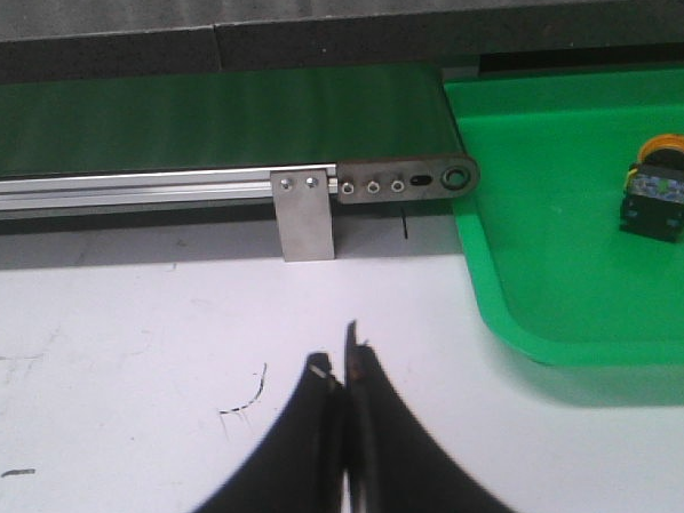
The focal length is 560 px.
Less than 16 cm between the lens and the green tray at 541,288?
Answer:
nope
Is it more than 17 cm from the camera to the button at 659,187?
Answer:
yep
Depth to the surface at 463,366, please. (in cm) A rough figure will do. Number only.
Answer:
29
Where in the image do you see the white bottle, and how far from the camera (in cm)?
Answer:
can't see any white bottle
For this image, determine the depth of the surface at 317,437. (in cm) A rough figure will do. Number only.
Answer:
8
